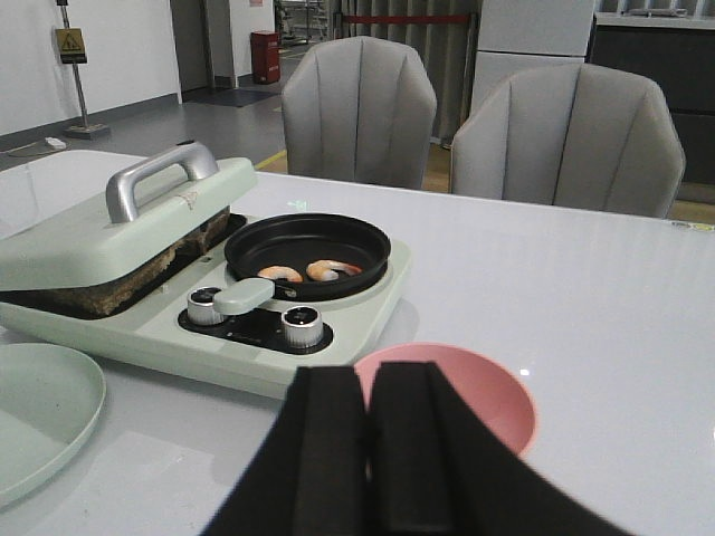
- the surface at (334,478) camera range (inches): 3.1
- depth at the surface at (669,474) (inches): 15.5
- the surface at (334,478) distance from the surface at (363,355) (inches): 14.2
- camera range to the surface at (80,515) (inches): 13.9
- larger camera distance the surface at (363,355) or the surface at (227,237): surface at (227,237)
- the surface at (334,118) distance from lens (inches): 70.1
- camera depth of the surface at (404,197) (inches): 35.4
